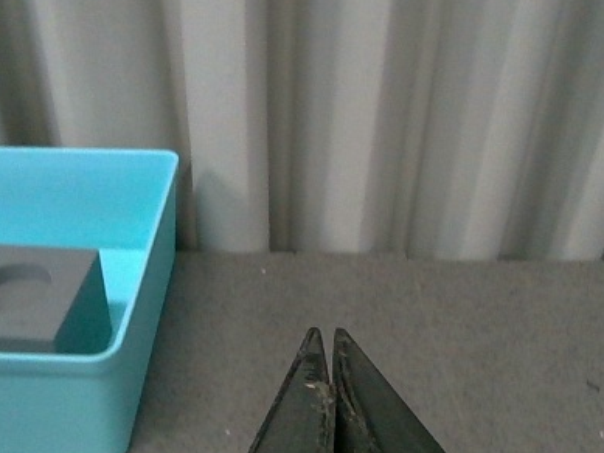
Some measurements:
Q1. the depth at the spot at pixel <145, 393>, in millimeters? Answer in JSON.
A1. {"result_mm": 425}

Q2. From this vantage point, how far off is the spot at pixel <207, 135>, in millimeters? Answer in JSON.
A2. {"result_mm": 514}

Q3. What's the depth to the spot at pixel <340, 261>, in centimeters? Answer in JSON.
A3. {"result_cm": 56.7}

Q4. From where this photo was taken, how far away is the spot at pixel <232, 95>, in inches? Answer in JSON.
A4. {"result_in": 19.2}

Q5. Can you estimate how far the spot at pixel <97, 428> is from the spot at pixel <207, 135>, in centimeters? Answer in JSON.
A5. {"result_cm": 25.5}

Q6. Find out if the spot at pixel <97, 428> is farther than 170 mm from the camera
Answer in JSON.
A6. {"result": true}

